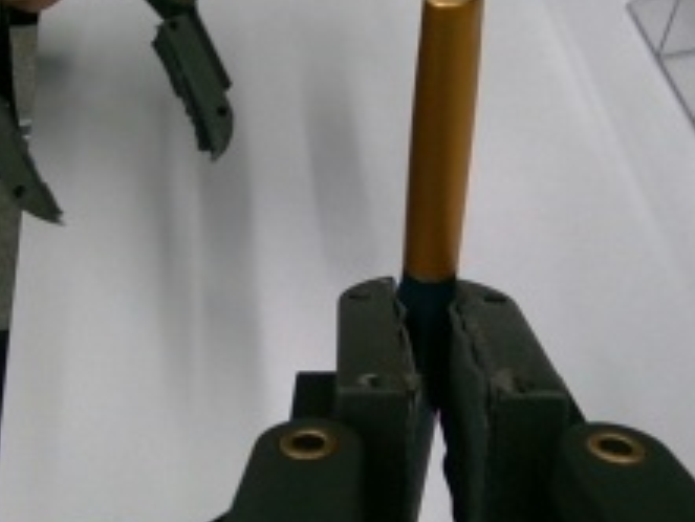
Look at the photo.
the makeup brush near (441, 127) depth value (metres)	0.086
the spot at (262, 338) camera distance (metres)	0.261
the spot at (205, 246) vs the spot at (511, 42) farther	spot at (511, 42)
